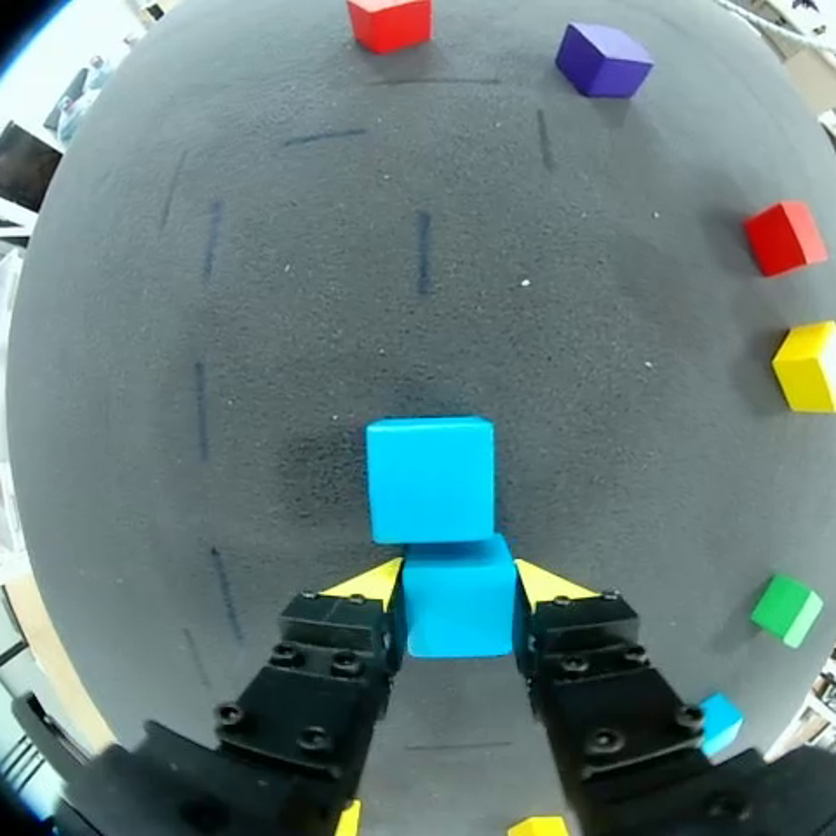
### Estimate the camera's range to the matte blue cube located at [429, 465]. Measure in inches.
The camera is 3.4 in from the matte blue cube located at [429, 465].

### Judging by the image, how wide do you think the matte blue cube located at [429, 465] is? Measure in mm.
I'd put it at 30 mm.

